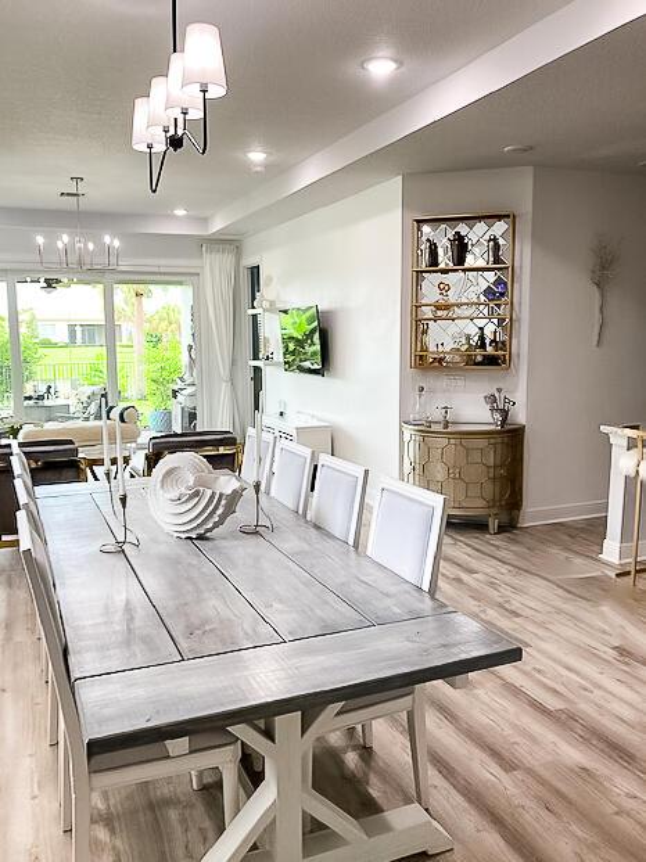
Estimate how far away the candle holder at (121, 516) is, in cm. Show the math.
Endpoints: (119, 458), (137, 548)
Real span ≈ 32.6 cm
Span in pixels = √((137 − 119)² + (548 − 458)²) = 92 px
Focal length ≈ 740 px
Depth = focal length × real span / span in pixels = 740 × 32.6 / 92 = 262.2 cm
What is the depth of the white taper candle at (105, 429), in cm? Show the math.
Endpoints: (103, 392), (107, 478)
Real span ≈ 31.7 cm
Span in pixels = √((107 − 103)² + (478 − 392)²) = 86 px
Depth = focal length × real span / span in pixels = 740 × 31.7 / 86 = 272.8 cm
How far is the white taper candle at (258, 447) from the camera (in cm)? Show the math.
Endpoints: (258, 410), (257, 483)
Real span ≈ 35.4 cm
Span in pixels = √((258 − 257)² + (483 − 410)²) = 73 px
Depth = focal length × real span / span in pixels = 740 × 35.4 / 73 = 358.8 cm
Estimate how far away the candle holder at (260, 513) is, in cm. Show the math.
Endpoints: (256, 479), (271, 532)
Real span ≈ 21.4 cm
Span in pixels = √((271 − 256)² + (532 − 479)²) = 55 px
Depth = focal length × real span / span in pixels = 740 × 21.4 / 55 = 287.9 cm
